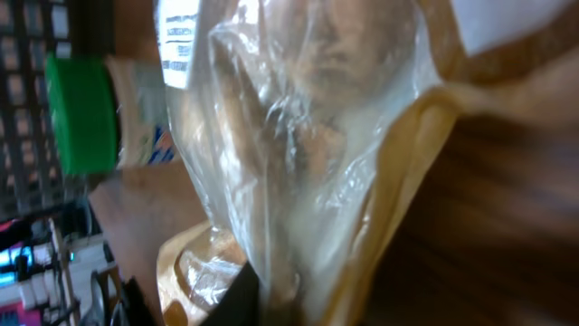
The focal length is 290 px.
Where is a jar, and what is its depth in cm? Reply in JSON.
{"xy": [107, 103], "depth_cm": 15.5}
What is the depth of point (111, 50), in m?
0.364
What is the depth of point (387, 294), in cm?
11.7
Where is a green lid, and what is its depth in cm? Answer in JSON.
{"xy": [81, 100], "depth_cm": 14.8}
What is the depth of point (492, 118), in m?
0.083
